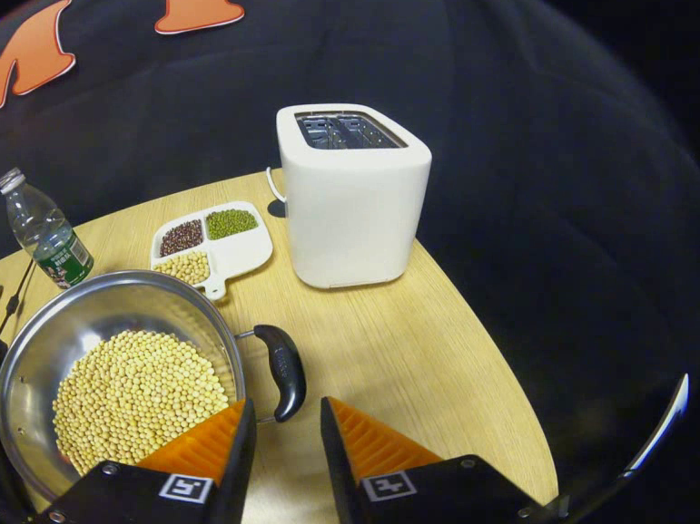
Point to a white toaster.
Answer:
(350,202)

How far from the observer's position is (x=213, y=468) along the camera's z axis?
0.226 feet

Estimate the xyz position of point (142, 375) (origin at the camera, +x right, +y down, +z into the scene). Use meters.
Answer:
(-0.181, 0.113, 0.201)

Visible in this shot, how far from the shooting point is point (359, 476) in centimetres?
7.3

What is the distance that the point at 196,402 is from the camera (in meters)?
0.190

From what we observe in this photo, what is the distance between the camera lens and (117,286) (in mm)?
214

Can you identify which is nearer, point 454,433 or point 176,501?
point 176,501

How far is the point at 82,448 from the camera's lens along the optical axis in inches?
5.09

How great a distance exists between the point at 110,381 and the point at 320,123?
0.373m

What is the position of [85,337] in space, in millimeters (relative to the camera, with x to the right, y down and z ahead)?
(-267, 82, 208)

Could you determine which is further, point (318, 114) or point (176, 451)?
point (318, 114)

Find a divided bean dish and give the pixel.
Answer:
[237,252]

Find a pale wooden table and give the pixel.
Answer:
(391, 343)

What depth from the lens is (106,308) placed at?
0.717 feet

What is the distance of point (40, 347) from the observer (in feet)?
0.535

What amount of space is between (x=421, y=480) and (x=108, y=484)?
0.094 meters

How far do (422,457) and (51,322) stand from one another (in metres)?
0.337

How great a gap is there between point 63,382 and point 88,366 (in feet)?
0.137

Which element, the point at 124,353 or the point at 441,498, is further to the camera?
the point at 124,353

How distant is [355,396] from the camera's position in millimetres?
227
